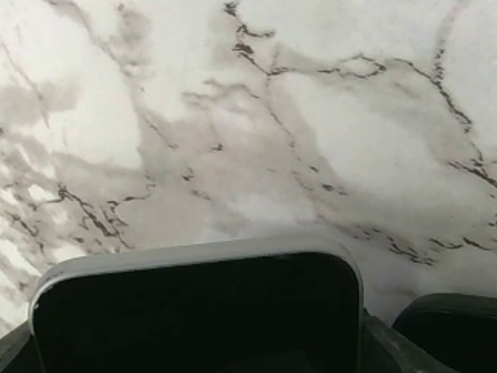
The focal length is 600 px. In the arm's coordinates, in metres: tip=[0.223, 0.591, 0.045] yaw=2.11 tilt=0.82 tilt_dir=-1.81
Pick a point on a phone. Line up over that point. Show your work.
Phone: at (201, 364)
Going straight down, the gripper lands at: (209, 333)
Gap right in the picture ≈ 0.008 m
Gap up in the picture ≈ -0.001 m
Picture right, in the arm's axes = (cos(yaw), sin(yaw)) = (cos(2.11), sin(2.11)) = (-0.513, 0.858)
Picture up, in the arm's axes = (-sin(yaw), cos(yaw)) = (-0.858, -0.513)
Move = gap right × picture right + gap up × picture up = 0.008 × (-0.513, 0.858) + (-0.001) × (-0.858, -0.513) = (-0.003, 0.007) m
Target = tip + move = (0.223, 0.591) + (-0.003, 0.007) = (0.220, 0.598) m
Distance to move = √((-0.003)² + 0.007²) = 0.008 m
Lined up already (within 0.02 m)? 0.008 < 0.02, so yes
